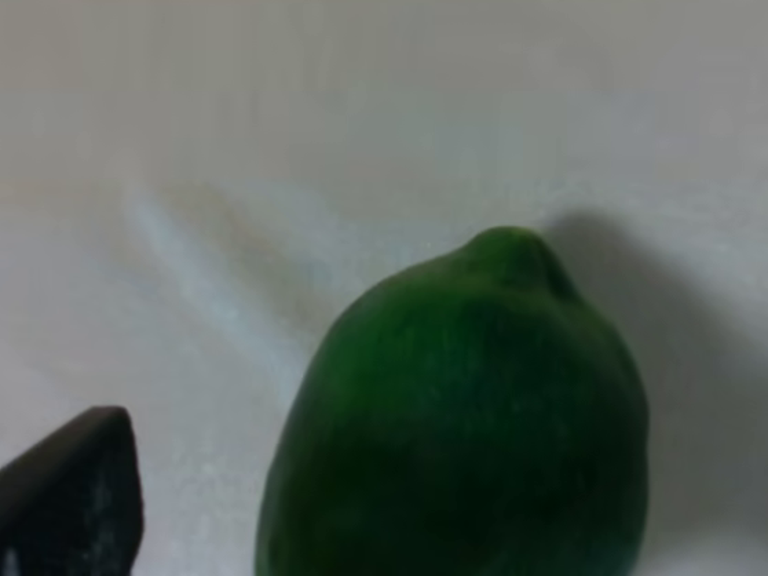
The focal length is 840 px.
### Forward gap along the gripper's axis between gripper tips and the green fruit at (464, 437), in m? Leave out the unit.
0.007

